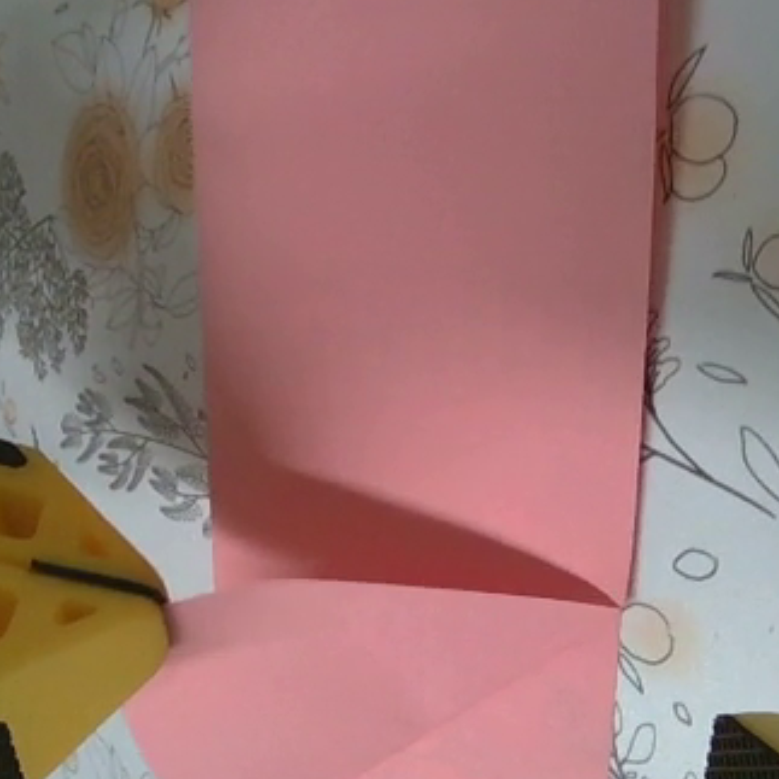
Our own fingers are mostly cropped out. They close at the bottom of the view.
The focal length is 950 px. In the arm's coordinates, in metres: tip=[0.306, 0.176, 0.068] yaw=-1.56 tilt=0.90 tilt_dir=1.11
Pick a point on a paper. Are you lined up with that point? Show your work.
Paper: at (425, 61)
Going straight down, the gripper lands at: (669, 633)
Gap right in the image ~ -0.041 m
Gap up in the image ~ 0.086 m
Image right, in the arm's axes = (cos(yaw), sin(yaw)) = (cos(-1.56), sin(-1.56)) = (0.011, -1.000)
Image up, in the arm's axes = (-sin(yaw), cos(yaw)) = (1.000, 0.011)
Move = gap right * image right + gap up * image up = -0.041 * (0.011, -1.000) + 0.086 * (1.000, 0.011) = (0.086, 0.042) m
Goal = tip + move = (0.306, 0.176) + (0.086, 0.042) = (0.392, 0.218) m
Length of the move = sqrt(0.086**2 + 0.042**2) = 0.096 m
Lined up (within 0.02 m)? 0.096 >= 0.02, so no
